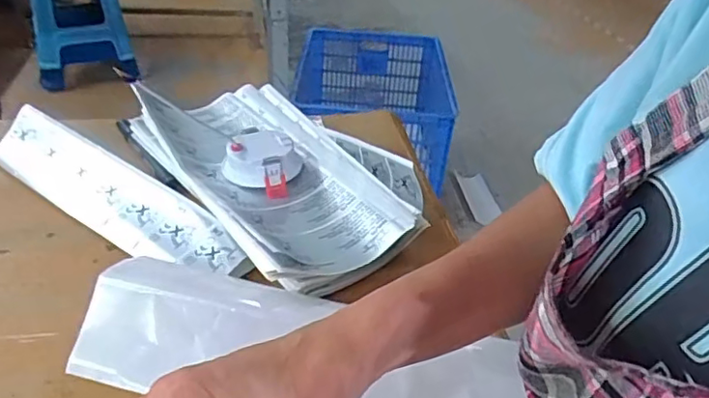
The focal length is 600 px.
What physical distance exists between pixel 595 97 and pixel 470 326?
0.177m

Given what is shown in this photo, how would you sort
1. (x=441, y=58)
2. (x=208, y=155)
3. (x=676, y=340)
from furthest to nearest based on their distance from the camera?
(x=441, y=58) → (x=208, y=155) → (x=676, y=340)

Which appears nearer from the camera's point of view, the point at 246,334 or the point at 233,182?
the point at 246,334

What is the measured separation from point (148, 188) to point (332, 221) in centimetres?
16.4

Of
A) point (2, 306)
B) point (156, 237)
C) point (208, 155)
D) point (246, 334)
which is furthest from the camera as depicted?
point (208, 155)

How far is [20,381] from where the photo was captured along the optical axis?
0.377m

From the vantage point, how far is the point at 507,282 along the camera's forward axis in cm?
31.6

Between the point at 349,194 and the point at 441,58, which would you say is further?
the point at 441,58

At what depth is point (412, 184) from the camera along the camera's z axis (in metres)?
0.522

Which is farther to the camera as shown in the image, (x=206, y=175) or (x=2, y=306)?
(x=206, y=175)

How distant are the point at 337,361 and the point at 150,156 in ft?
1.370

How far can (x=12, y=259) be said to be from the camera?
475 mm

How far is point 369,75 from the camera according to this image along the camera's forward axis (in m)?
2.383

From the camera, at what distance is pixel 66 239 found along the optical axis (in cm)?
49.8

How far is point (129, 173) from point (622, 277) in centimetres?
43.4

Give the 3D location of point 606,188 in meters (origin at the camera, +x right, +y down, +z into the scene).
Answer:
(0.102, -0.004, 0.241)

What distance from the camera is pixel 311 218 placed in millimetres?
504

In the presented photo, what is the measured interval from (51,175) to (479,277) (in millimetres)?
428

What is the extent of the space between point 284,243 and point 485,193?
1.755 meters

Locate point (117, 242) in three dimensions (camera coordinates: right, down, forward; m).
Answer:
(-0.196, 0.036, 0.493)

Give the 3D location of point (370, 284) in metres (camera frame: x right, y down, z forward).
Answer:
(0.013, 0.069, 0.481)

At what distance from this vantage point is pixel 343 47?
7.588 ft

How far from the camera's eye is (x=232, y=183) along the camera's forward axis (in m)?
0.533
